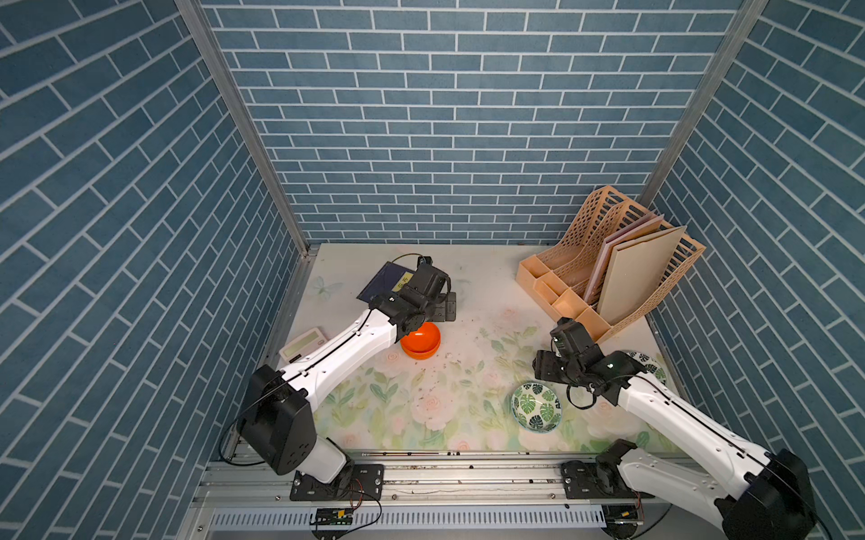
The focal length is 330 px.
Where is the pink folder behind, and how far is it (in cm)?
(593, 290), 93.9 cm
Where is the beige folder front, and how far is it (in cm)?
(638, 267), 103.7 cm
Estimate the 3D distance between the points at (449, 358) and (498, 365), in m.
0.139
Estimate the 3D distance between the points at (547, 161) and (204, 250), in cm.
93.8
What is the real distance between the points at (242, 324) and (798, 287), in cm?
126.9
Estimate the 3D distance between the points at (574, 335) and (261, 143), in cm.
97.5
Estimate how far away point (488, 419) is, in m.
0.854
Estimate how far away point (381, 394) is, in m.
0.885
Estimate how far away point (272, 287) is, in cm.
106.4
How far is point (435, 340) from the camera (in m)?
0.911
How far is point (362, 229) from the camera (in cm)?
121.1
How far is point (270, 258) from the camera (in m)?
1.048
